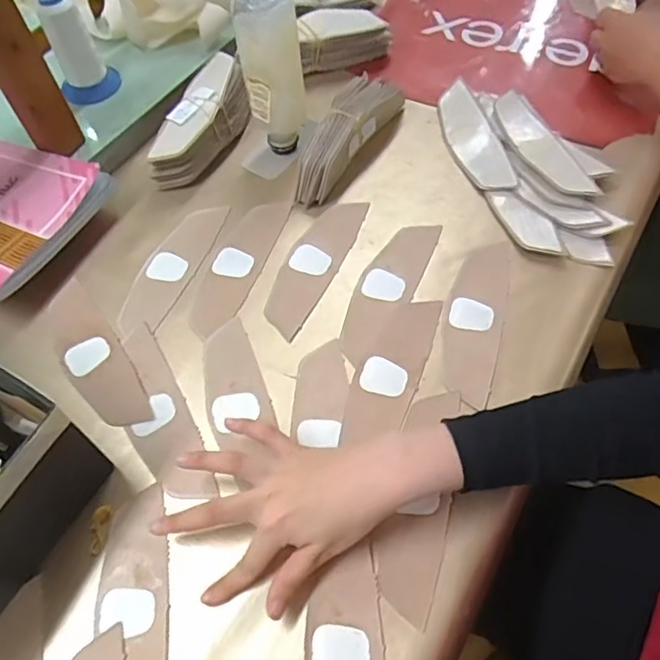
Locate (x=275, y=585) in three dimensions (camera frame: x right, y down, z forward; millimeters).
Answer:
(-37, 174, 399)

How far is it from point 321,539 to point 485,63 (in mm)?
601

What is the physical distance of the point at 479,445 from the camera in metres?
0.42

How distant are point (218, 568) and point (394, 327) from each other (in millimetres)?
247

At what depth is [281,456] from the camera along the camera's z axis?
439 millimetres

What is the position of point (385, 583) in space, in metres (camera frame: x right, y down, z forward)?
(0.040, 0.182, 0.420)

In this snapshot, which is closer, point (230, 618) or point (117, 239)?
point (230, 618)

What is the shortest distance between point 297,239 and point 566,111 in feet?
1.13

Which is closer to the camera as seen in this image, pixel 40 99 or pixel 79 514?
pixel 79 514

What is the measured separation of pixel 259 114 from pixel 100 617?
0.48m

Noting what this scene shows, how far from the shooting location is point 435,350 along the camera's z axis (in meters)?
0.51

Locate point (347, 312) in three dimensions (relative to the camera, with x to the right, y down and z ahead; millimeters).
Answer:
(16, -17, 543)

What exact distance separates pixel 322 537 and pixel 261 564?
4.9 cm

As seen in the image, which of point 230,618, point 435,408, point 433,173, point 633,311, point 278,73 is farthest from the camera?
point 633,311

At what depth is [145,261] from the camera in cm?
58.8

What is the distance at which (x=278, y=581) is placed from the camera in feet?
1.31

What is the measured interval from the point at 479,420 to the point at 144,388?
280mm

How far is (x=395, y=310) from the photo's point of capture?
1.765ft

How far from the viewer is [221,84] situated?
2.065 ft

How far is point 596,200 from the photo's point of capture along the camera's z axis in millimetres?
569

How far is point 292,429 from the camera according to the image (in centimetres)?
48.3

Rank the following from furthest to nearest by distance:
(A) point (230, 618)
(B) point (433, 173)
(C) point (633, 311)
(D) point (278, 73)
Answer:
(C) point (633, 311), (B) point (433, 173), (D) point (278, 73), (A) point (230, 618)

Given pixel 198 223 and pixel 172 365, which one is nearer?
pixel 172 365
